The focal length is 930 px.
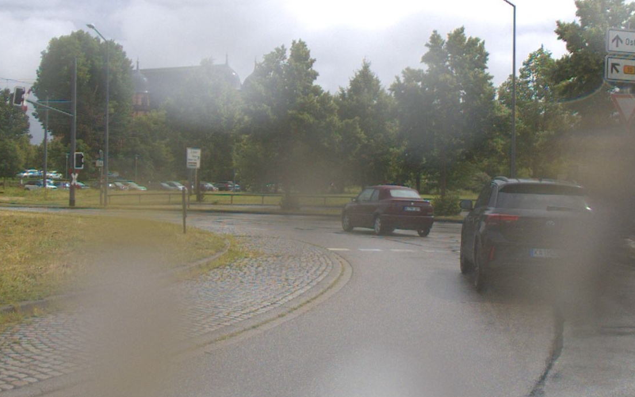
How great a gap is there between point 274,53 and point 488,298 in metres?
43.2

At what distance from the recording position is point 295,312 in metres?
10.2

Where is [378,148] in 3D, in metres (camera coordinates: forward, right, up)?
(58.11, 3.80, 3.02)

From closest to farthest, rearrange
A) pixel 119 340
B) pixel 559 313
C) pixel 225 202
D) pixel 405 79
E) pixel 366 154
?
pixel 119 340 → pixel 559 313 → pixel 405 79 → pixel 366 154 → pixel 225 202

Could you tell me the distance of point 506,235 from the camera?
12232 mm

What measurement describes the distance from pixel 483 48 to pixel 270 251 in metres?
33.0

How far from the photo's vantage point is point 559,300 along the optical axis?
12030 mm

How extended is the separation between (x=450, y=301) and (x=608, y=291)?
2.06m

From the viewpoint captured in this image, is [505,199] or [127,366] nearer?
[127,366]

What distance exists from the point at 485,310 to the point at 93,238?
841 cm

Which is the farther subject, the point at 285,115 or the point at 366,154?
the point at 366,154

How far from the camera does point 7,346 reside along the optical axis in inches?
289

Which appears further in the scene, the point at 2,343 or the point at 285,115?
the point at 285,115

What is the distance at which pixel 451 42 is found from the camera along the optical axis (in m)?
47.1

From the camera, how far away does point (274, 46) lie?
2122 inches

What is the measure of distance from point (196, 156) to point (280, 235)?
33284mm

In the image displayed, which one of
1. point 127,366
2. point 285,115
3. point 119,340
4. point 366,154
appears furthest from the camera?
point 366,154

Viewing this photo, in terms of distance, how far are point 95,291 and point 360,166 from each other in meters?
51.9

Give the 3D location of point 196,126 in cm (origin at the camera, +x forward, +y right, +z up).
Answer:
(6280, -822, 467)

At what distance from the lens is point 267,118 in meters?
51.5

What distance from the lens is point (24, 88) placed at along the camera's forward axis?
5026cm

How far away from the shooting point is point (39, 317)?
8811mm

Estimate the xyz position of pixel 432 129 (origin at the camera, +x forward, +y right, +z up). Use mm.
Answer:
(48593, 6021, 3471)
